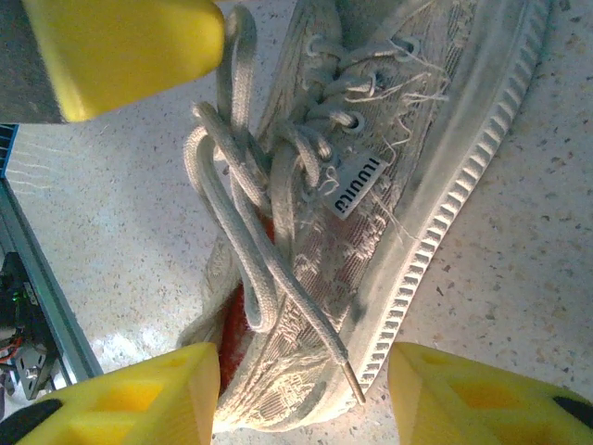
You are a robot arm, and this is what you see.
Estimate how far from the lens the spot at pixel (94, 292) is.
approximately 34 centimetres
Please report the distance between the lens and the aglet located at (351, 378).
approximately 14 centimetres
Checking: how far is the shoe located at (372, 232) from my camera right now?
approximately 12 centimetres
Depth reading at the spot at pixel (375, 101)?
approximately 12 centimetres
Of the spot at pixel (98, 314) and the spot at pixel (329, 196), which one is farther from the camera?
the spot at pixel (98, 314)
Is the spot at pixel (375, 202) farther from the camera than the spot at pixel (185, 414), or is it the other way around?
the spot at pixel (375, 202)
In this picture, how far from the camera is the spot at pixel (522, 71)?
approximately 13 centimetres
